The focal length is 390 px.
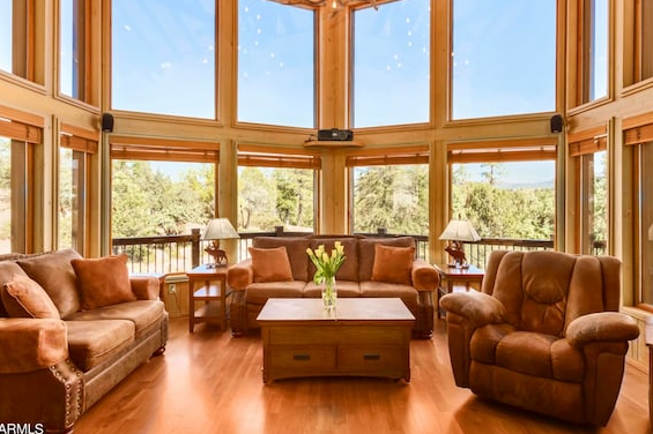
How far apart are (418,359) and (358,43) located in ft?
14.1

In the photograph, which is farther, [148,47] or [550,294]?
[148,47]

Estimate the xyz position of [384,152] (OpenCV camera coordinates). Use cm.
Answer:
(80, -88, 532)

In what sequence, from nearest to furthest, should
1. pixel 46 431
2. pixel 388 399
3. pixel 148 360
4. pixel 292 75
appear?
pixel 46 431, pixel 388 399, pixel 148 360, pixel 292 75

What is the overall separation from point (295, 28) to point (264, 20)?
0.45 metres

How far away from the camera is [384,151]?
5.32 meters

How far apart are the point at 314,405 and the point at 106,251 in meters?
3.27

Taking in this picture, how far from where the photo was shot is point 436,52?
5.00 m

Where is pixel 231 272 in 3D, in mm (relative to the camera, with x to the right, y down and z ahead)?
(-1002, 590, 4171)

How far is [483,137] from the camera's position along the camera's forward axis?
4786mm

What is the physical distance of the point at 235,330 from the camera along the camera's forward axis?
4110 millimetres

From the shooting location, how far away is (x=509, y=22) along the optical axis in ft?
15.4

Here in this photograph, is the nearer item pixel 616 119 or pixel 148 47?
pixel 616 119

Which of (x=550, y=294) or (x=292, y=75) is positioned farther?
(x=292, y=75)

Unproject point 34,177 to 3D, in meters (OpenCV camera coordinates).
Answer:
(-2.76, -0.38, 3.72)

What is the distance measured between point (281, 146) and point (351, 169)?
106 centimetres

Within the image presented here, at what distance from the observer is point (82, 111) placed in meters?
4.27

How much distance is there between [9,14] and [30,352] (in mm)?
3105

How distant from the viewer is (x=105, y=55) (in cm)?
454

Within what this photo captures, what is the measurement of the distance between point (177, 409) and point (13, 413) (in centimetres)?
87

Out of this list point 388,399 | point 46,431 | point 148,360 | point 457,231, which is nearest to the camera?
point 46,431

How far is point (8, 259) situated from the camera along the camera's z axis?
9.72 ft

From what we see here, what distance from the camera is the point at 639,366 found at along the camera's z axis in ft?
10.4
